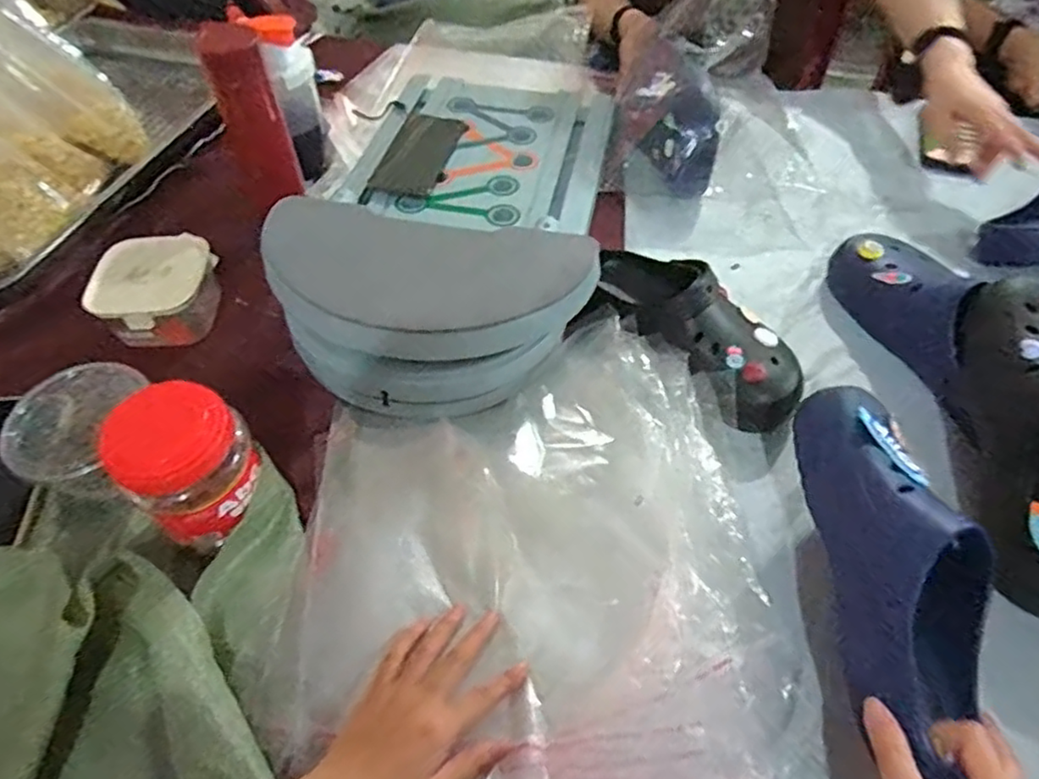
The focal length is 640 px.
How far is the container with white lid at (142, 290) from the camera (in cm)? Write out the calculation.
Opposite edges: (81, 295), (221, 295)
Actual size ~ 15.0 cm
Apparent size = 221 - 81 = 140 px
Distance from the camera = focal length * actual size / apparent size = 640 * 15.0 / 140 = 68.6 cm
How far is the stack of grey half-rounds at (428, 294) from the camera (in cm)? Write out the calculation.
Opposite edges: (259, 242), (595, 288)
Actual size ~ 32.8 cm
Apparent size = sqrt((595 - 259)**2 + (288 - 242)**2) = 339 px
Distance from the camera = focal length * actual size / apparent size = 640 * 32.8 / 339 = 61.9 cm
